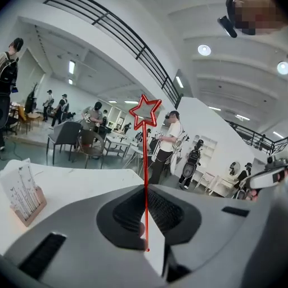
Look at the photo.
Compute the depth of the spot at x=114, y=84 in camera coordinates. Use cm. 315.7 cm
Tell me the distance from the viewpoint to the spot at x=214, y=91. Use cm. 465.7 cm
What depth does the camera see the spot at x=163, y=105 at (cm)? 321.1 cm
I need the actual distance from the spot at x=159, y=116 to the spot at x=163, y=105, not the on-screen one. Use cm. 55.8 cm
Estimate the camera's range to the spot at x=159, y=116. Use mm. 3605 mm
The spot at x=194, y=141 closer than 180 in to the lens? Yes
